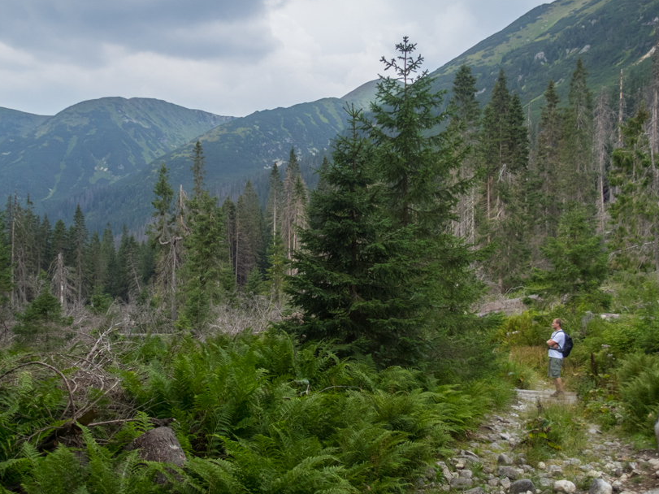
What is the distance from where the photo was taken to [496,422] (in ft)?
27.9

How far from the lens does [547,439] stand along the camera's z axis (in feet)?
23.2

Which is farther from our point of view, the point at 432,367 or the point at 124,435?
the point at 432,367

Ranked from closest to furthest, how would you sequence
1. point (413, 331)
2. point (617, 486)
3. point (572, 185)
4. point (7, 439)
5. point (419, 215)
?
point (7, 439) → point (617, 486) → point (413, 331) → point (419, 215) → point (572, 185)

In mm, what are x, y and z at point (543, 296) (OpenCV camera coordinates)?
(8917, 2090, 19741)

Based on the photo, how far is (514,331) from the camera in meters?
18.2

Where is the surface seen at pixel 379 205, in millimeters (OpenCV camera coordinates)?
(1019, -829, 9605)

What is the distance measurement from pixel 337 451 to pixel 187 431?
1615mm

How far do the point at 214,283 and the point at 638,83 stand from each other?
80827mm

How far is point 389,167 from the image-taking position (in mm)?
10387

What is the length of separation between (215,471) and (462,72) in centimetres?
4220

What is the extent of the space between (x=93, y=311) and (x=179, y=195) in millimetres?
12257

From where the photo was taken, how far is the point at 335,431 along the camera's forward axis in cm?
555

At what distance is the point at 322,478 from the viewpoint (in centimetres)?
363

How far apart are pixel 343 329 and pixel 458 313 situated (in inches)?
137

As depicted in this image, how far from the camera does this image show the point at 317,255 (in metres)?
8.93

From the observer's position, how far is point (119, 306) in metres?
26.9

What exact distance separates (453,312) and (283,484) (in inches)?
304

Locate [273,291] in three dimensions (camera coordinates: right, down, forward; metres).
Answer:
(-3.51, 2.78, 29.45)

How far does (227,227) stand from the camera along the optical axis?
2521 inches

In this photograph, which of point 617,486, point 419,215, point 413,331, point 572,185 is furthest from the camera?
point 572,185

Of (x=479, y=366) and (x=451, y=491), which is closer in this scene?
(x=451, y=491)

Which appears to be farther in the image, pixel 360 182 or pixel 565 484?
pixel 360 182
